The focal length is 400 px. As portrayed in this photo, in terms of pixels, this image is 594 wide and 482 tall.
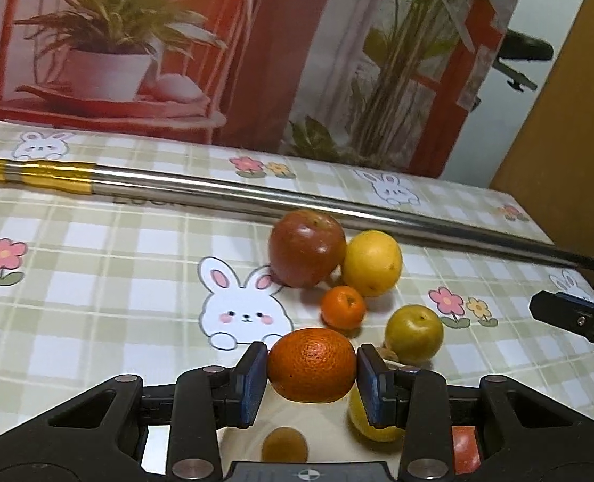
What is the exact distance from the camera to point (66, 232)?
0.293 meters

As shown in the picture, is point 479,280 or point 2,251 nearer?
point 2,251

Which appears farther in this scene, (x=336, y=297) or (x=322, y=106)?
(x=322, y=106)

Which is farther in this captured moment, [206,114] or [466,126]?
[466,126]

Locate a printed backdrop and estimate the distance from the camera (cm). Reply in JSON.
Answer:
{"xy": [210, 5], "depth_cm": 50.4}

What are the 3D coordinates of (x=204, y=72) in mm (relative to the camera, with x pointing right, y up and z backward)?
(-146, 266, -574)

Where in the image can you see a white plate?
(242, 436)

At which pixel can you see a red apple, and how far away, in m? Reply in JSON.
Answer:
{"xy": [307, 247], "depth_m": 0.294}

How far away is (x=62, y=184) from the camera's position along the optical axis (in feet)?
1.055

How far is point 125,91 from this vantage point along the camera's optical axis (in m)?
0.554

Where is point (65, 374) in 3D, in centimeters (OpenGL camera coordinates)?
(-14.2, -8.0, -20.3)

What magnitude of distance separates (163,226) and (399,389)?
281 millimetres

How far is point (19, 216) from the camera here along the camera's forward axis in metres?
0.286

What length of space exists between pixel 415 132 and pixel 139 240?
609mm

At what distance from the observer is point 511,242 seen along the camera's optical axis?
45.6 centimetres

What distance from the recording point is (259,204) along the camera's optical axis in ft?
1.221

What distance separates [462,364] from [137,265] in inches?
10.88

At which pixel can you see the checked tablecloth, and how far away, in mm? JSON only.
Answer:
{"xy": [50, 298], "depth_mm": 240}

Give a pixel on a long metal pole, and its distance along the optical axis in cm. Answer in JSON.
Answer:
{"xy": [263, 196], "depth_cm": 37.2}

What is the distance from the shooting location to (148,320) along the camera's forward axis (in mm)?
255

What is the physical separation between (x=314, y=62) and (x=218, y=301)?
1.560 feet

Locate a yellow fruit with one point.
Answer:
(374, 433)

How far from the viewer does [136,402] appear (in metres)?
0.083
